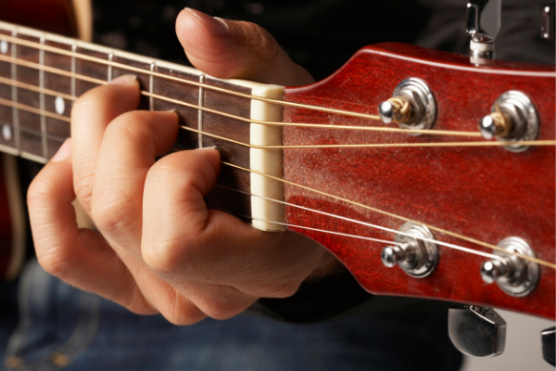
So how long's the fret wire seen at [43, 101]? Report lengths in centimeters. Around 4.7 centimeters.
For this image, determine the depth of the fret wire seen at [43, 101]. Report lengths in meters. Around 0.329 meters.
